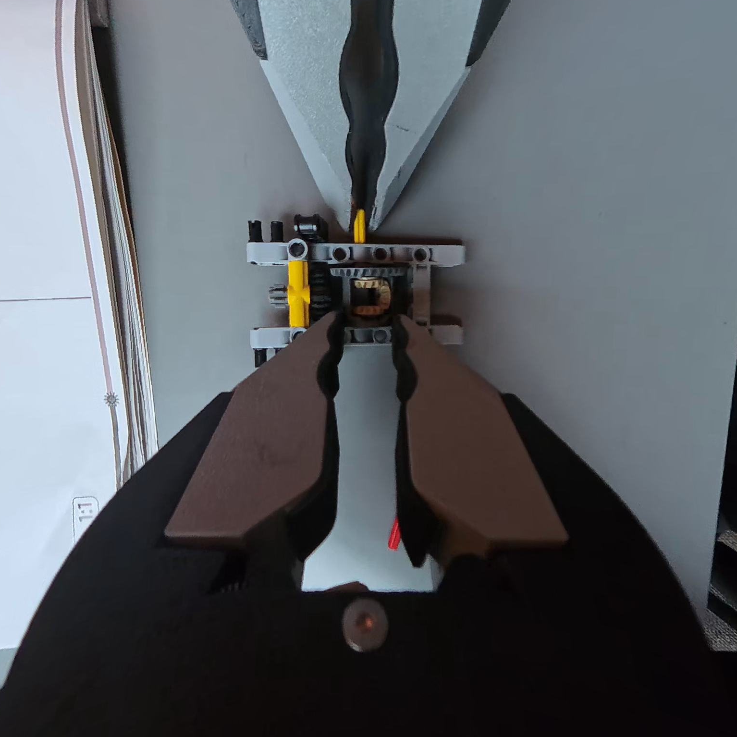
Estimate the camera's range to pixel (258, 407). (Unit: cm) 9.1 centimeters.
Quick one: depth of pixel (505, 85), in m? 0.156 meters.
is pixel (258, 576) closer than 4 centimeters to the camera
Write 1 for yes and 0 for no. 0
